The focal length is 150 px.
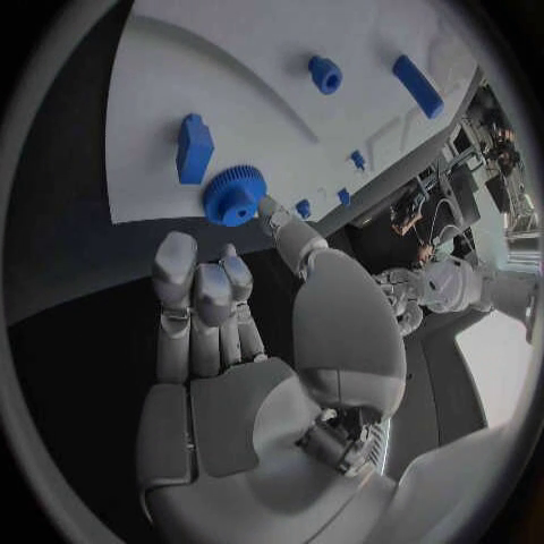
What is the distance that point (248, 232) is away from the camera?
0.833ft

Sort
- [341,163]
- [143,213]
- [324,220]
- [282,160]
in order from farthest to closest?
[324,220] > [341,163] > [282,160] > [143,213]

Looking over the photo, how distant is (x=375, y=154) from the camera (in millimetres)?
157

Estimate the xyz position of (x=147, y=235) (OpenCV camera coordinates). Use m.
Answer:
(-0.120, -0.029, 0.123)

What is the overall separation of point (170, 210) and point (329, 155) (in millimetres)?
170

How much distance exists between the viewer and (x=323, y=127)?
0.104 metres

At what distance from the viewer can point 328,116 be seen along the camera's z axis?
0.092m

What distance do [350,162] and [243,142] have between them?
0.165 m

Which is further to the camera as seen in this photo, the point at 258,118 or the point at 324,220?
the point at 324,220

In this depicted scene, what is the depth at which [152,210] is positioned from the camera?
0.099 meters

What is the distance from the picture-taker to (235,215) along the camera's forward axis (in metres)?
0.129

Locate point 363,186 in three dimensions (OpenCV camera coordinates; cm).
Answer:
(23.1, -16.4, 30.5)

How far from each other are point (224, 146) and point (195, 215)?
68 mm

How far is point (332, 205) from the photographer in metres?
0.319

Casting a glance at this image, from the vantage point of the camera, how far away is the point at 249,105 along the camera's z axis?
0.069 meters

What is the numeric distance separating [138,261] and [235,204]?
0.456ft

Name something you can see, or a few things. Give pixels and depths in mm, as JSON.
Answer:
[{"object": "blue block", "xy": [194, 149], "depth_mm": 54}, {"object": "blue gear", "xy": [235, 193], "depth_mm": 113}]
